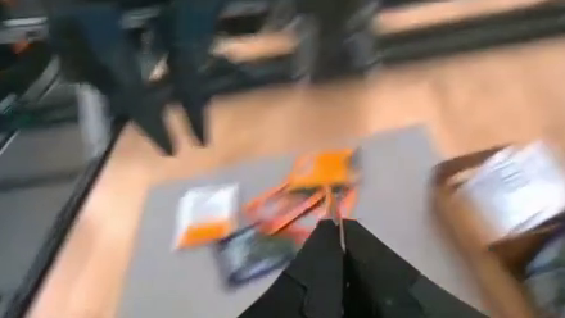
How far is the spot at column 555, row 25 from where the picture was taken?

About 58.7 centimeters

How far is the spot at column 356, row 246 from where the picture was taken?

About 8.7 centimeters

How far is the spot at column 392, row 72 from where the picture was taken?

About 62.0 centimeters

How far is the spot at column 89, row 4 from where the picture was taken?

About 20.3 centimeters

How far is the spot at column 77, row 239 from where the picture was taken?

About 50.2 centimeters

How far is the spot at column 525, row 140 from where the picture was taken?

About 45.4 centimeters

